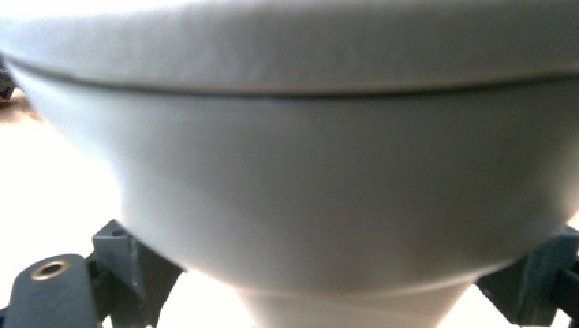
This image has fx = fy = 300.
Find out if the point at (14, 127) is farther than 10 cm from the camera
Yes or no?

yes

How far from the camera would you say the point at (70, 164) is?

That's 24.8 cm.

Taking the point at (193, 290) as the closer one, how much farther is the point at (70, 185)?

7.4 cm.

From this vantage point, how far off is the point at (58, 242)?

Its depth is about 18.3 cm.

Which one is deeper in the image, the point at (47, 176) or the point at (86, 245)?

The farther one is the point at (47, 176).

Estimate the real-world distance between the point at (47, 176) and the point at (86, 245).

Roughly 9.7 cm in a straight line.

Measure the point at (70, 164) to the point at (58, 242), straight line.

About 9.0 cm apart.

